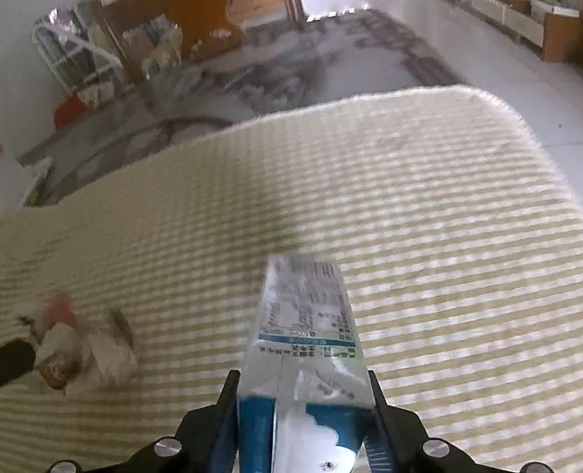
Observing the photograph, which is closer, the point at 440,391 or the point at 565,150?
the point at 440,391

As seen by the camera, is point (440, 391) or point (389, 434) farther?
point (440, 391)

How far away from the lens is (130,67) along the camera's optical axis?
25.83 inches

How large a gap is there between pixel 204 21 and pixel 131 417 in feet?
2.332

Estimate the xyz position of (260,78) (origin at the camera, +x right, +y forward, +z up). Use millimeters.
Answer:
(-42, 456, 220)

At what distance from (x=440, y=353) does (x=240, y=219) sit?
18.1cm

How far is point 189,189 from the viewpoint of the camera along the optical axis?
330 mm

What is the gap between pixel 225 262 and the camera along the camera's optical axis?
0.851ft

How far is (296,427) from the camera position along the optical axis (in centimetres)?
8.4

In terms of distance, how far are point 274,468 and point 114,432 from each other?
0.175 meters

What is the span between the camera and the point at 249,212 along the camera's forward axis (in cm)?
28.4

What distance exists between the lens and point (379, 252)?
22.9 cm

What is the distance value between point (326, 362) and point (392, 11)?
339.9 cm

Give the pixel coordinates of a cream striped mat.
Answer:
[443, 230]

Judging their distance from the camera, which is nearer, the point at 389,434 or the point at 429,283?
the point at 389,434

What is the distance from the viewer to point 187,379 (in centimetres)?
20.8

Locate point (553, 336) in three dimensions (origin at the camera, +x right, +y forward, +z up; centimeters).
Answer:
(15.3, 15.9, -5.1)

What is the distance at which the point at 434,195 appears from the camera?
9.69 inches
